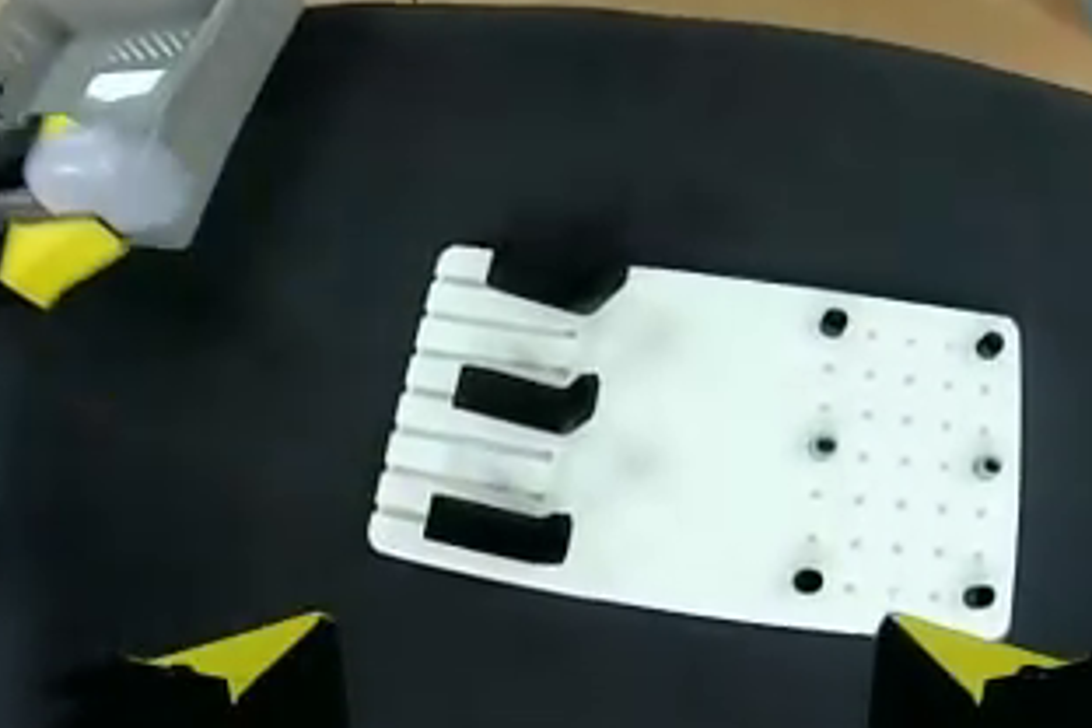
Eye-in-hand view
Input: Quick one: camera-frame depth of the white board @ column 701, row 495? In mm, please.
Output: Estimated at 321 mm.
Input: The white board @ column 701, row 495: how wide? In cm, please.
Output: Close to 15.5 cm.
